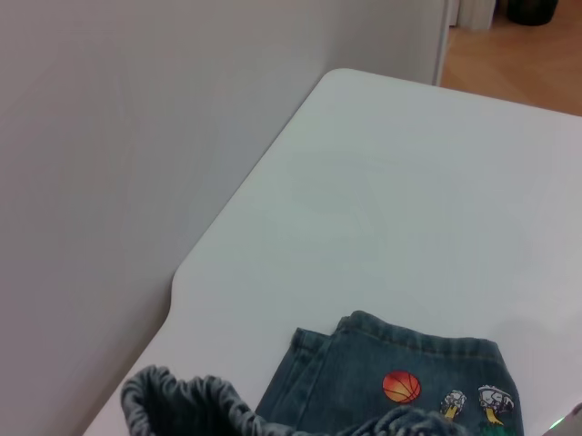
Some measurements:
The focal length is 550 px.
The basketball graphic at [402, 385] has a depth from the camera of 43.1cm.
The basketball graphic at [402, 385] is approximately 2.8cm in width.
